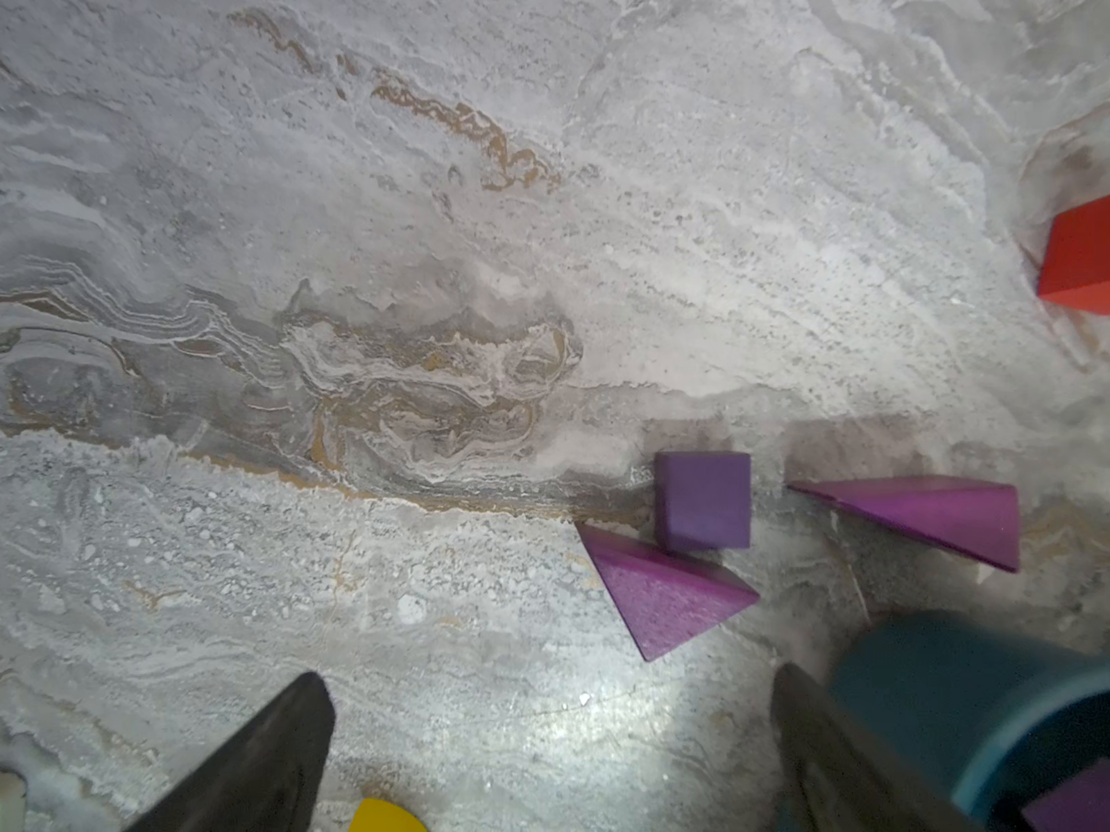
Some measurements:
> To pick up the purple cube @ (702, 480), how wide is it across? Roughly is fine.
Width-wise, the purple cube @ (702, 480) comes in at 3 cm.
